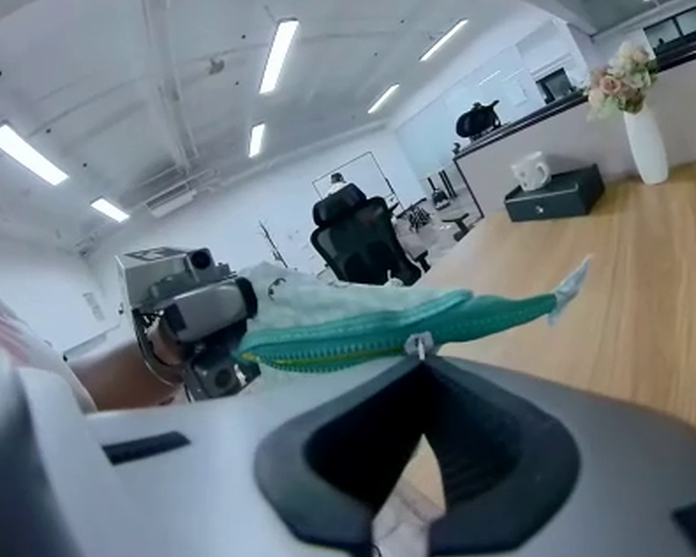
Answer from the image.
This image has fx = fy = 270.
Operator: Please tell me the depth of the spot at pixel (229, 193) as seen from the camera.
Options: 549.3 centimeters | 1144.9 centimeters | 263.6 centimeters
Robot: 549.3 centimeters
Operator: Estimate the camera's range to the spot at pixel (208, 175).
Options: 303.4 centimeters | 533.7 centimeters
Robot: 533.7 centimeters
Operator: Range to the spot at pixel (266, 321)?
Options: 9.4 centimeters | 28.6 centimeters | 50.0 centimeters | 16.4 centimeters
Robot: 16.4 centimeters
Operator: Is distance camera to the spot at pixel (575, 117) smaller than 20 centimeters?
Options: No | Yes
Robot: No
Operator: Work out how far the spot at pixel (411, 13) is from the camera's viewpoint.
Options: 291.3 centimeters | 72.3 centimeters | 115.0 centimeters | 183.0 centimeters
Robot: 291.3 centimeters
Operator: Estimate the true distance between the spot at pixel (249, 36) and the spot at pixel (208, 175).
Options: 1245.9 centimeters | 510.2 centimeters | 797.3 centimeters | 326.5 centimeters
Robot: 326.5 centimeters
